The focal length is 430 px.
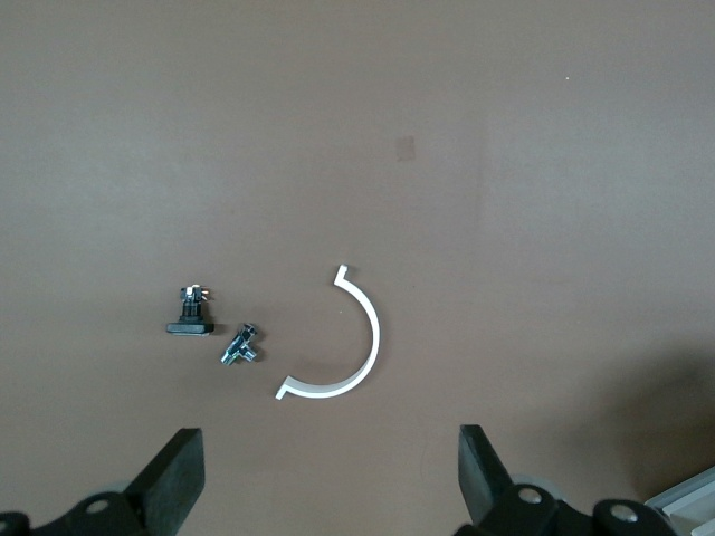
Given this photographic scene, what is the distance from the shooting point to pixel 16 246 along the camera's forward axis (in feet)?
1.86

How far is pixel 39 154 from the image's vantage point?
0.55 meters

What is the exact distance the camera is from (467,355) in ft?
1.84

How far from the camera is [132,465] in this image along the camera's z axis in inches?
23.45

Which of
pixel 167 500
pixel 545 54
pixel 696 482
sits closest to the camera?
pixel 167 500

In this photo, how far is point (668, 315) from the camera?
54.7 cm

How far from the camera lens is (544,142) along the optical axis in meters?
0.53

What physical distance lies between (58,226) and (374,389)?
1.533ft

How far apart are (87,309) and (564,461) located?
0.67 meters

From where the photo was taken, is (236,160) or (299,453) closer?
(236,160)

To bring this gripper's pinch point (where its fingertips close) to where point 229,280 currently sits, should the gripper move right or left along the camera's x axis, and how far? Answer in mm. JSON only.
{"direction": "left", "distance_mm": 160}

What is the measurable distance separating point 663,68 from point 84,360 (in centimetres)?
82.5

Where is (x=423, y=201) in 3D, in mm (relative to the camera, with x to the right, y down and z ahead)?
(79, -89, 543)

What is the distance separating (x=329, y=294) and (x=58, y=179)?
38.1cm

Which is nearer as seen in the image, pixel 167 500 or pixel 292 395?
pixel 167 500

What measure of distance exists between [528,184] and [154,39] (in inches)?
19.63

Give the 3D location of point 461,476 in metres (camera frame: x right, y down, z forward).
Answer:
(0.034, 0.068, 0.144)

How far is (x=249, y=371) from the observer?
1.884 ft

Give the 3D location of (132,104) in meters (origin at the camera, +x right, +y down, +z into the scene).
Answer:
(-0.289, -0.213, 0.543)

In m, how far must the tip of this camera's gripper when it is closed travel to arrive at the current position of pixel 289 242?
0.41

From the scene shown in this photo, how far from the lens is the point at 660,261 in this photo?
540 millimetres

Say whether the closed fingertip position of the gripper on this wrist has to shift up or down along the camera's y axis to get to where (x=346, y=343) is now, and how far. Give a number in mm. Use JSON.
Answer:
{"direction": "down", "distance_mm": 30}

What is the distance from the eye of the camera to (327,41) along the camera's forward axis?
52.6 cm

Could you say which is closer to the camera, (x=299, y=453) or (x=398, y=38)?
(x=398, y=38)

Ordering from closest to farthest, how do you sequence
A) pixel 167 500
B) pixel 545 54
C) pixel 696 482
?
pixel 167 500 < pixel 545 54 < pixel 696 482

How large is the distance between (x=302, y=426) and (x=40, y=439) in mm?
367

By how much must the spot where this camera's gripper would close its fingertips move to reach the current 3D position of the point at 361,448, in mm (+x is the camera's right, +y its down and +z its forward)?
(11, 174, 417)
